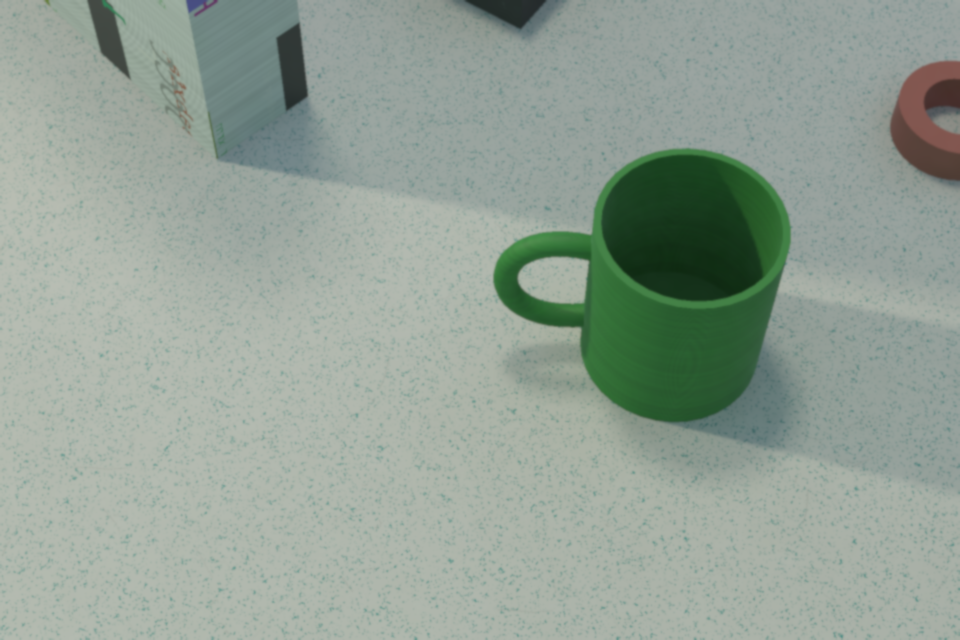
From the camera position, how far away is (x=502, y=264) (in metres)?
0.650

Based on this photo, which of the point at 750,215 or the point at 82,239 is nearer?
the point at 750,215

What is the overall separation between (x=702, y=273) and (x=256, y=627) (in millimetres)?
235

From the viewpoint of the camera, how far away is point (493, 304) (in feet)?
2.331

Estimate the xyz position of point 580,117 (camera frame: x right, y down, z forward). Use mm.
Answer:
(45, -92, 766)

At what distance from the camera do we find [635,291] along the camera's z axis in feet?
2.017

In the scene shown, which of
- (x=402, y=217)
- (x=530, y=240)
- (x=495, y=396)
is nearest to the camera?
(x=530, y=240)

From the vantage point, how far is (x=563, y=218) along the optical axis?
0.735 m

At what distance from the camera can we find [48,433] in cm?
67.5

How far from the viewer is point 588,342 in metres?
0.677

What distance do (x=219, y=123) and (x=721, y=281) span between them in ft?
0.743

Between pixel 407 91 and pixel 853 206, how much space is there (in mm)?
207

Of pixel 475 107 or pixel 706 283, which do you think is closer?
pixel 706 283

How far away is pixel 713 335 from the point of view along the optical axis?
627 millimetres

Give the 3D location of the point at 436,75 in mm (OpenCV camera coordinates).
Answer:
(-20, -112, 779)

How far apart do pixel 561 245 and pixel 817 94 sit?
0.199 metres

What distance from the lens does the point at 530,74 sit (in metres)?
0.779

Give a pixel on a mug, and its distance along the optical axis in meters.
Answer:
(675, 252), 0.703 meters
